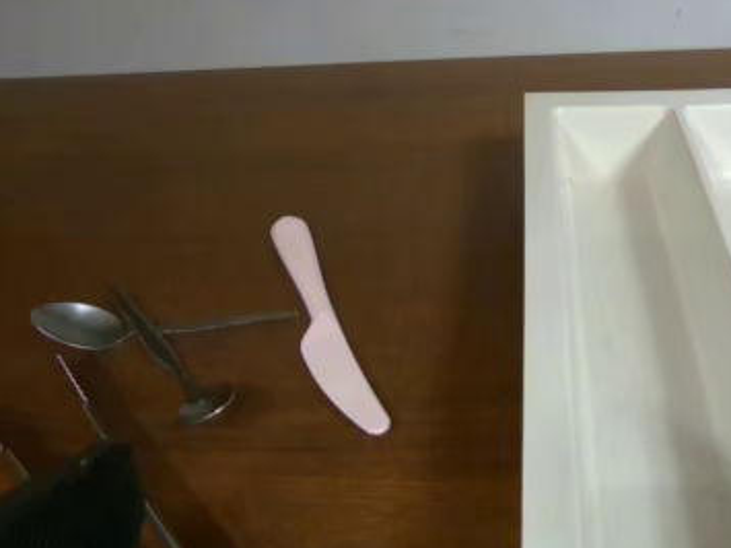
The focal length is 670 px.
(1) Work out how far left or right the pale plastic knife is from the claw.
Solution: left: 68 mm
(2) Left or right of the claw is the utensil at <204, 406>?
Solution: left
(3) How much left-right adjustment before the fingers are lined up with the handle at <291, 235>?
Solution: left: 103 mm
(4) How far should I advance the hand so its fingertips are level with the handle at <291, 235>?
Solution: ~291 mm
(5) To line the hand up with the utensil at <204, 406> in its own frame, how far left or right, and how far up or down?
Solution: left: 116 mm; down: 129 mm
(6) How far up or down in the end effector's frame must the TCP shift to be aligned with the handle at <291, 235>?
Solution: down: 105 mm
